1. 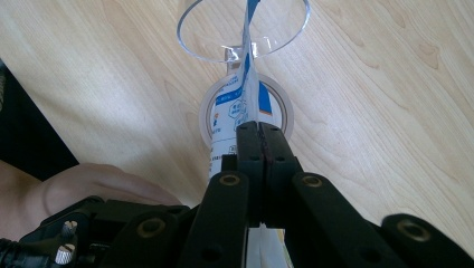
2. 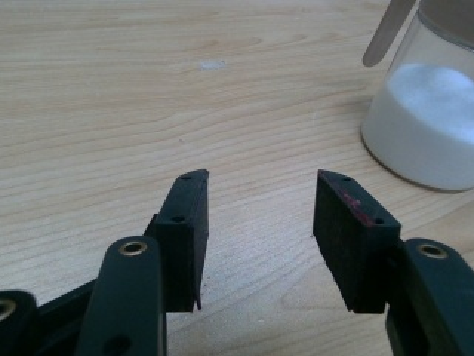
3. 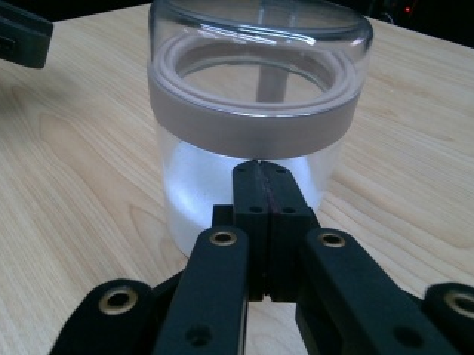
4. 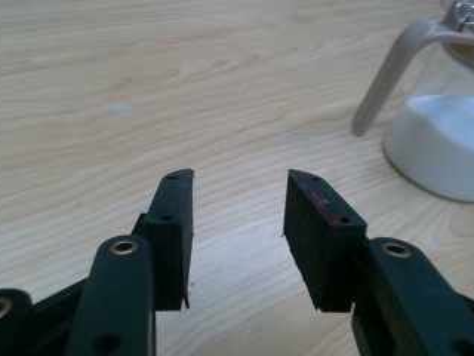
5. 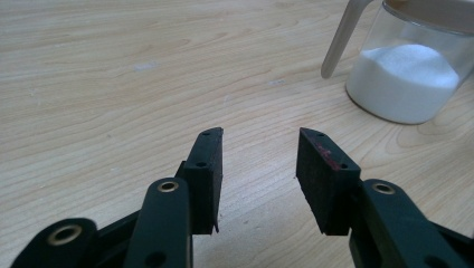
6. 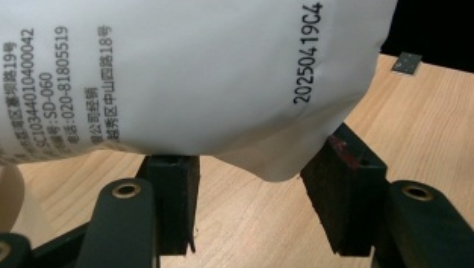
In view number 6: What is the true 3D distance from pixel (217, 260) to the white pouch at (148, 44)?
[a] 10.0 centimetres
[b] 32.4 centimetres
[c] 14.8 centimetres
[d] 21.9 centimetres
[c]
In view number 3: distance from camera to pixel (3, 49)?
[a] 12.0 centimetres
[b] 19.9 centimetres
[b]
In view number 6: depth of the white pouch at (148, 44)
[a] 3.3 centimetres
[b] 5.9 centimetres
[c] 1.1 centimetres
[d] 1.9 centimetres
[b]
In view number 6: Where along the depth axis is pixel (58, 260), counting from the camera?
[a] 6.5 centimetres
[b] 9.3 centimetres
[a]
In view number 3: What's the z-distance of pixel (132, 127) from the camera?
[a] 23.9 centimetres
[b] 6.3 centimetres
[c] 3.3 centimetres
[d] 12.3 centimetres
[a]
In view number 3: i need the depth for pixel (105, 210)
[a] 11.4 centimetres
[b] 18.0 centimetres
[b]
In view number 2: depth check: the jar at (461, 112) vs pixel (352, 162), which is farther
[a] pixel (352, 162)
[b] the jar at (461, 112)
[a]
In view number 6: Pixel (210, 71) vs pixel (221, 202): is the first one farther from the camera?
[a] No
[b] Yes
[a]
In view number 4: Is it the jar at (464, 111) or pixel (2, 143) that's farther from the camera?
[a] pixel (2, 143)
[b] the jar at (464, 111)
[b]
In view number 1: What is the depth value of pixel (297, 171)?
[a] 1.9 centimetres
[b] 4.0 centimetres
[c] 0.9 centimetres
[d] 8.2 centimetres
[d]
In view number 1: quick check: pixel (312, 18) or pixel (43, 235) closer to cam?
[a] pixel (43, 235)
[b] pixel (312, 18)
[a]
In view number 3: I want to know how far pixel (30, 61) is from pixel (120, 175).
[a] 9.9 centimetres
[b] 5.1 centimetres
[a]
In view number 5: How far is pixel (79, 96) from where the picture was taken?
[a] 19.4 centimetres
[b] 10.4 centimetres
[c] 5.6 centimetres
[a]
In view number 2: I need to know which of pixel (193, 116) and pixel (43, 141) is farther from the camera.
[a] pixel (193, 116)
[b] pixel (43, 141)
[a]
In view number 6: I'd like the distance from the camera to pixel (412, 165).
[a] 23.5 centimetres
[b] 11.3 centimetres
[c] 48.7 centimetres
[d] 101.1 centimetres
[a]
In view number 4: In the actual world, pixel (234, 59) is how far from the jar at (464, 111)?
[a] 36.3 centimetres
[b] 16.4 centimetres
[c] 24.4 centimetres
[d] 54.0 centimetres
[c]
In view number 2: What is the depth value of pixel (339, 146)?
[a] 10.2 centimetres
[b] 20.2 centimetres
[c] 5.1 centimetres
[b]
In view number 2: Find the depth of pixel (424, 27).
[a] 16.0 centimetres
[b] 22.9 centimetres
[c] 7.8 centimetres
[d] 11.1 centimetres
[a]
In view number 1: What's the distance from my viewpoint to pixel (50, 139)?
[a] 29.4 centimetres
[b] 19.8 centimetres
[a]
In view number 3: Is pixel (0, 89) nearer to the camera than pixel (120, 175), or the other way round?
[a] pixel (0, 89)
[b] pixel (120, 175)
[b]
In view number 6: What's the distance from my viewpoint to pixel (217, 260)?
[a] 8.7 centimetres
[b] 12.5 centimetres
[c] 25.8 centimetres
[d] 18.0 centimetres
[d]
